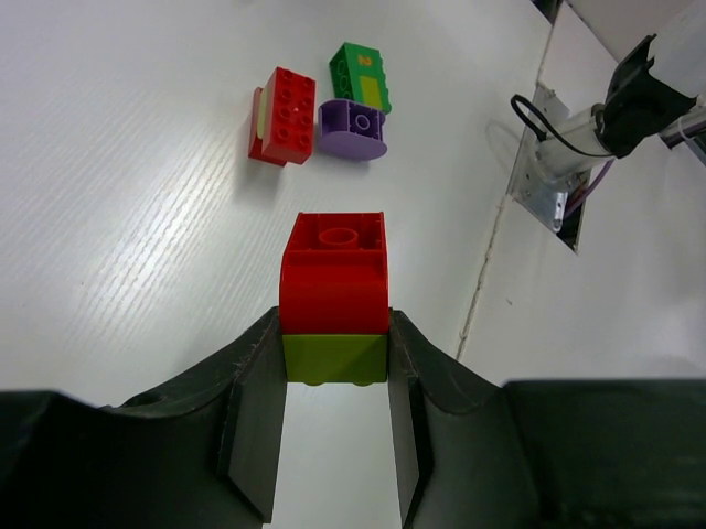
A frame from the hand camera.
* **the lime-green brick at x=317, y=358 distance to camera:** 5 inches
